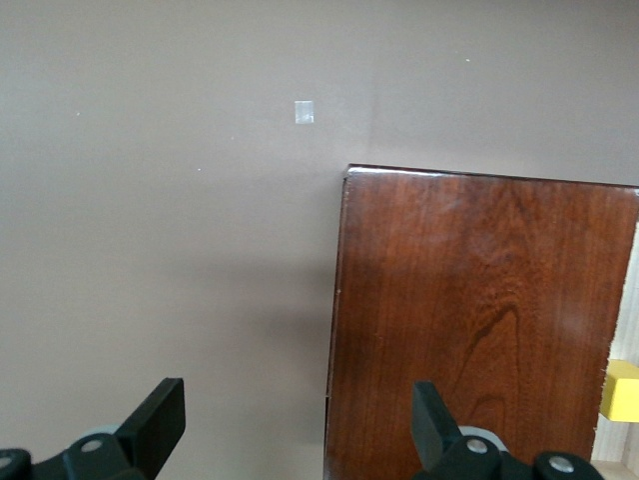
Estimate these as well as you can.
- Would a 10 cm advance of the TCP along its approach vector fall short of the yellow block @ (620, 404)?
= yep
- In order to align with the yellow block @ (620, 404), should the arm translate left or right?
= right
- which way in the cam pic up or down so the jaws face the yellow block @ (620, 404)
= down
